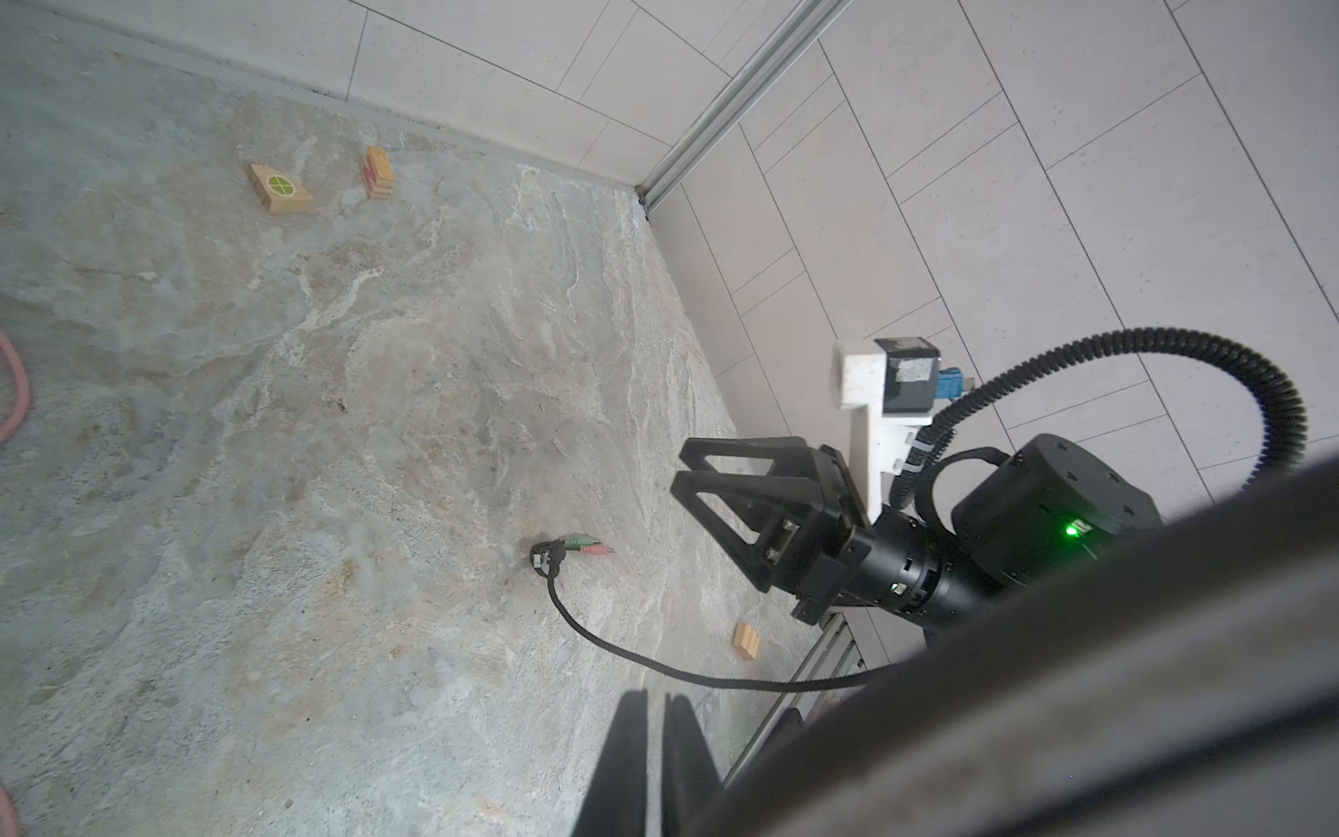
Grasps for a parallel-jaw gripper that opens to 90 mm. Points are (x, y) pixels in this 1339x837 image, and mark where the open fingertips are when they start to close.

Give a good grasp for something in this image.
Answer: [[341, 177], [407, 191]]

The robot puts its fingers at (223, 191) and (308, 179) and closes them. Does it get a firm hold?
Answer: Yes

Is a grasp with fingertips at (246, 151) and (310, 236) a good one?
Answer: Yes

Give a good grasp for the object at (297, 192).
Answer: [[230, 173], [328, 213]]

